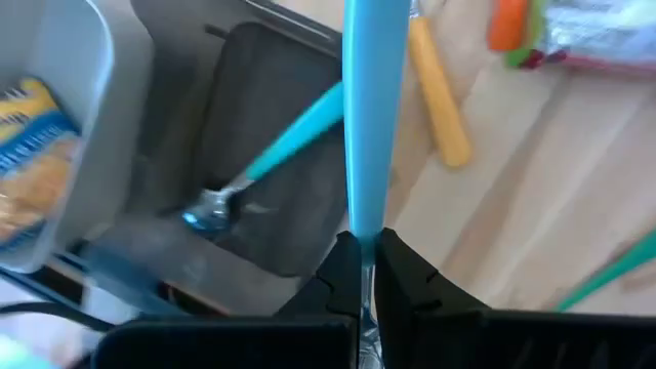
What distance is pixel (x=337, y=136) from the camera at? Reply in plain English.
Approximately 0.235 metres.
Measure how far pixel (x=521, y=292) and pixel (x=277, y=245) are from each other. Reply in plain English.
It's about 0.188 metres.
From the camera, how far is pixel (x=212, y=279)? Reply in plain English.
Its depth is about 0.290 metres.
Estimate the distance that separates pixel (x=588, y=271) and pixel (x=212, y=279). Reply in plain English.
That's roughly 0.289 metres.
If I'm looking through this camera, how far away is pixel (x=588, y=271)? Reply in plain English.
0.225 metres or so.
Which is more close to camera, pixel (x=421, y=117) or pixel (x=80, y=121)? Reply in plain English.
Pixel (x=421, y=117) is closest.
